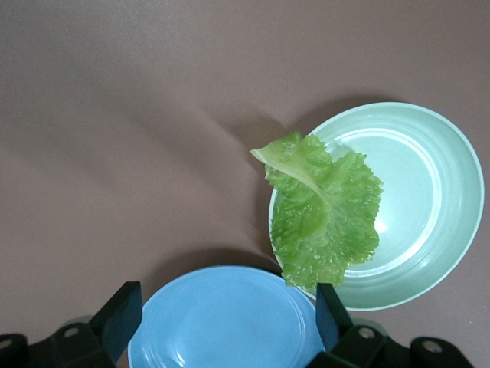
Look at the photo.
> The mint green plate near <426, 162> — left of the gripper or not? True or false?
False.
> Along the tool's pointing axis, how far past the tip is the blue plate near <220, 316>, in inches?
About 4.9 in, forward only.
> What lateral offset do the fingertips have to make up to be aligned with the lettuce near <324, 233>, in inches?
2.9 in right, approximately.
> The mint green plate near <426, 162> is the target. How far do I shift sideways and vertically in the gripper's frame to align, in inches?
It's 7.1 in right and 3.0 in up in the gripper's frame.
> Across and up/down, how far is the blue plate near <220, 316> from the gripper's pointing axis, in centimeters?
To center the blue plate near <220, 316> on the tool axis, the gripper moves 1.7 cm left and 7.7 cm down.
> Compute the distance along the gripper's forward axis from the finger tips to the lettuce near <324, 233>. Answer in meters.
0.085 m more.
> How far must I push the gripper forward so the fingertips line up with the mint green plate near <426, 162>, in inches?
Close to 4.8 in.
